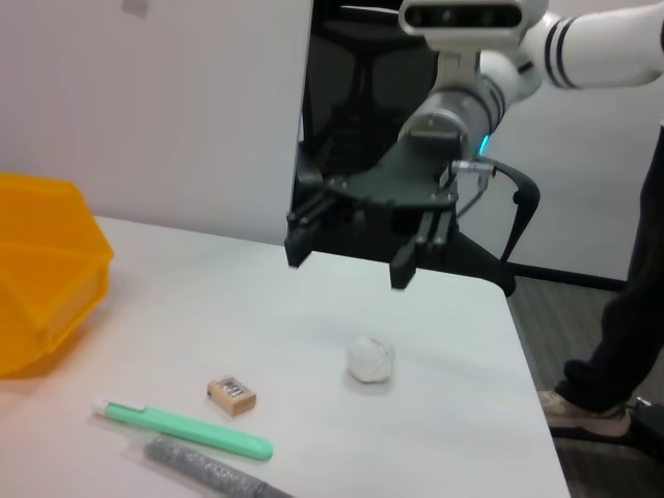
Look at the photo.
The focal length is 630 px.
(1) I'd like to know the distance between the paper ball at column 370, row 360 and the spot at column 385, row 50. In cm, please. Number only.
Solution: 141.6
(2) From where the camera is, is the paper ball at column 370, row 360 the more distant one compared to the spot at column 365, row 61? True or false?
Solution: false
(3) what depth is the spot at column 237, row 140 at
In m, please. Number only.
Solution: 0.790
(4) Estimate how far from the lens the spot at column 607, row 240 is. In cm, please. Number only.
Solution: 269.6
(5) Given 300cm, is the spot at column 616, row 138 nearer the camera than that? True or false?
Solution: true
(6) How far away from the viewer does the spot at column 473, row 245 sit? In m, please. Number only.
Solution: 1.723
